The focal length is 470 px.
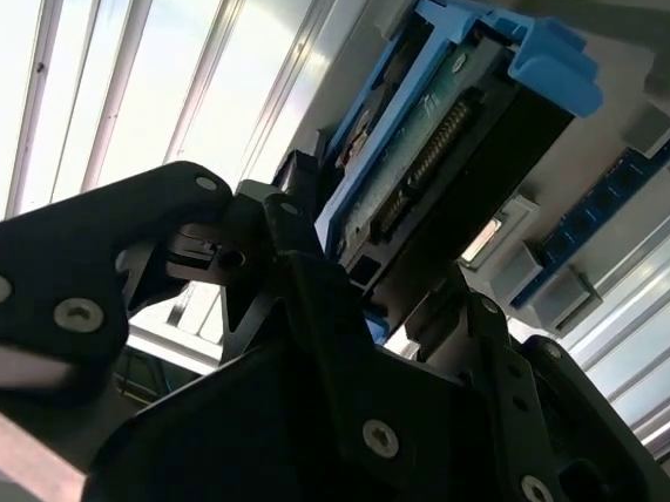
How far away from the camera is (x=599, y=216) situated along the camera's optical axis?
24.7 centimetres

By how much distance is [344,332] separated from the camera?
81 mm

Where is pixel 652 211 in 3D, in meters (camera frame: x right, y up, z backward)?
(0.182, 0.023, -0.265)

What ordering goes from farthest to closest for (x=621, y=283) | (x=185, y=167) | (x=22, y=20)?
(x=621, y=283) > (x=22, y=20) > (x=185, y=167)

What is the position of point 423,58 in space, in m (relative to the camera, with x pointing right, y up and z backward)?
(0.025, 0.055, -0.130)

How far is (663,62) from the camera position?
10.8 cm

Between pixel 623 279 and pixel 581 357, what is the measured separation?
0.069 m

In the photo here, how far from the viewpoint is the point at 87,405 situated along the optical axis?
6.4 centimetres

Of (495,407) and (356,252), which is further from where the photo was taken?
(356,252)

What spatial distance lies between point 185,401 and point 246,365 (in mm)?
12

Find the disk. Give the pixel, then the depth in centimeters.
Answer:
(428, 157), 10.3 centimeters

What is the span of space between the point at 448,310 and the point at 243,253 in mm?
54

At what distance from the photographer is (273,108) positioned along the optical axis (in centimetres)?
25.2

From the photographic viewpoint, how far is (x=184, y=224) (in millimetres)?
95

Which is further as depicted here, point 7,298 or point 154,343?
point 154,343

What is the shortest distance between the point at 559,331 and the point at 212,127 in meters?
0.240

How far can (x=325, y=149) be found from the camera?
24.1cm

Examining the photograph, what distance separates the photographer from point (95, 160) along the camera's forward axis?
274mm
